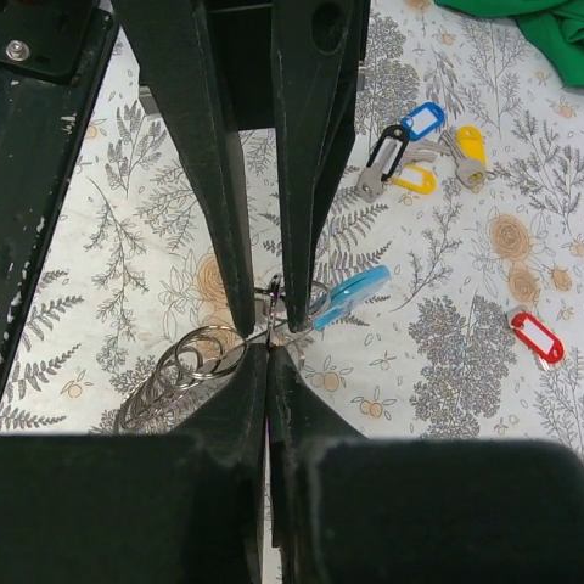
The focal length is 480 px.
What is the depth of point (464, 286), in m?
0.363
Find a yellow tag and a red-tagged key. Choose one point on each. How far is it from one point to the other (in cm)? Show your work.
Yellow tag: pixel (414, 177), depth: about 37.6 cm
Red-tagged key: pixel (524, 325), depth: about 36.3 cm
Gap in the image plane: about 14.3 cm
Depth gap = 37.6 - 36.3 = 1.3 cm
Straight-line distance = sqrt(gap in the image plane^2 + depth gap^2) = sqrt(14.3^2 + 1.3^2) = 14.4 cm
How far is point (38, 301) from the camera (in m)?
0.289
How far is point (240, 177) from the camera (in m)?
0.142
